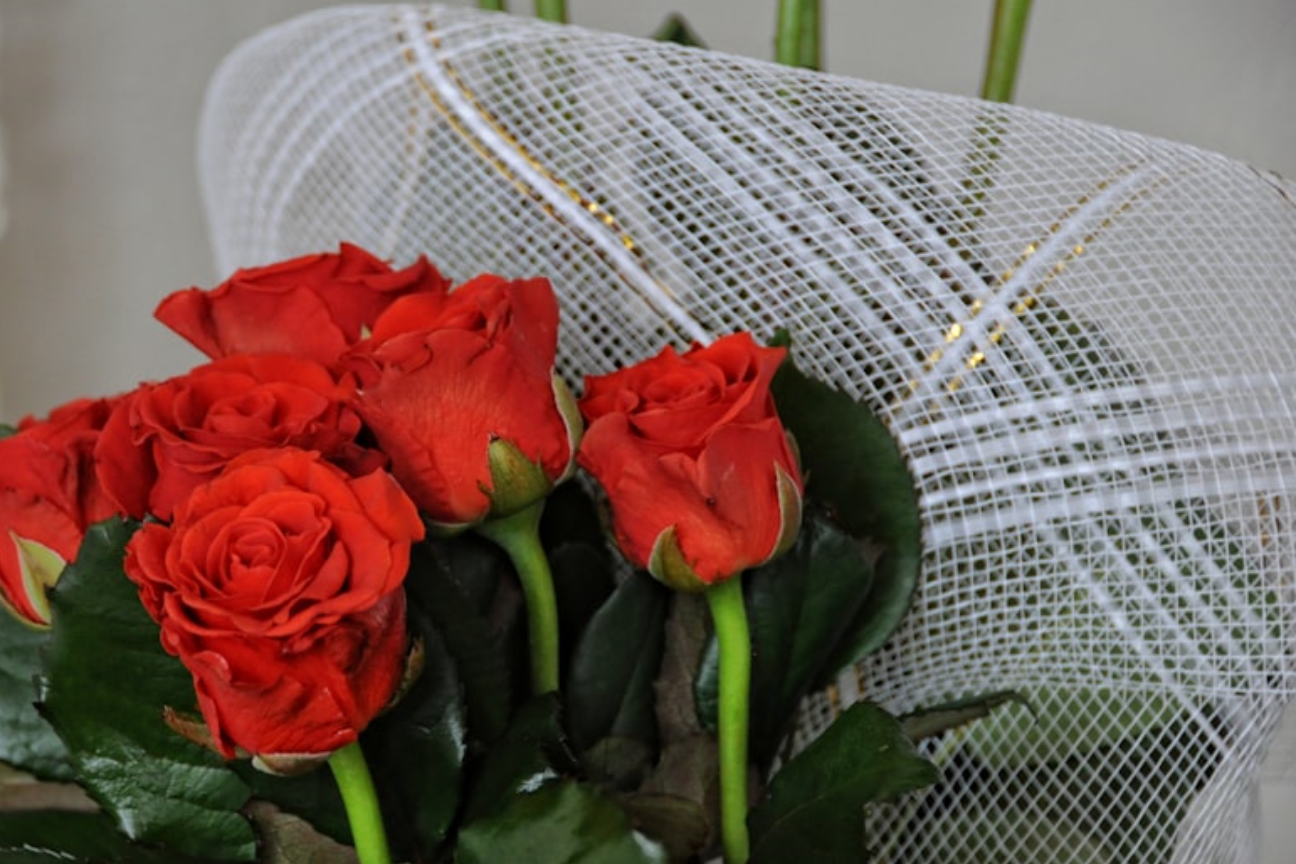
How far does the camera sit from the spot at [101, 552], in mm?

366

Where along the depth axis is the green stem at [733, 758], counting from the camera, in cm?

37.6

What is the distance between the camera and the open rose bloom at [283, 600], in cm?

33.0

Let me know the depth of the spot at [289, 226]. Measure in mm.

508

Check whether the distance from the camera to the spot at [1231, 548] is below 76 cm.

Yes.

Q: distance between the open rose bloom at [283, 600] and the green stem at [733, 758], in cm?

9.0

